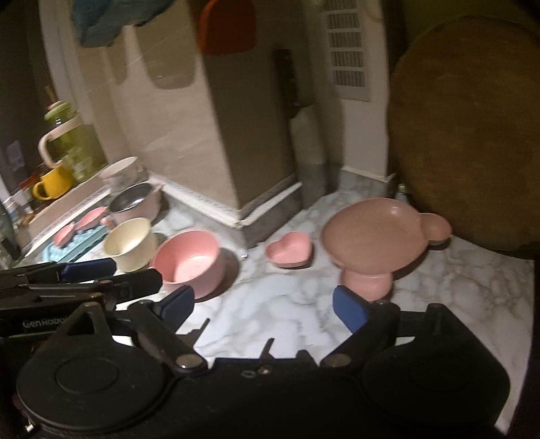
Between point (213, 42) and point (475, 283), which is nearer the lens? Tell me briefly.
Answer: Comparing point (475, 283) with point (213, 42), the nearer to the camera is point (213, 42).
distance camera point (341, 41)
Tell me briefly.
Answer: The estimated depth of point (341, 41) from the camera is 32.9 centimeters.
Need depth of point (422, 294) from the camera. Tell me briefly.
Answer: Point (422, 294) is at a depth of 29.9 centimeters.
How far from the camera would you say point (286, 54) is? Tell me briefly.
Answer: Along the camera's viewing axis, point (286, 54) is 32.3 centimeters out.
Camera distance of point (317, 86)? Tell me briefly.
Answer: The distance from the camera to point (317, 86) is 41.9 centimeters.
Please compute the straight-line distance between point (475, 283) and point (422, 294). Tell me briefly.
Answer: Straight-line distance, point (475, 283) to point (422, 294): 10.4 centimeters.
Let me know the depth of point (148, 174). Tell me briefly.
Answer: Seen from the camera, point (148, 174) lies at a depth of 63.8 centimeters.
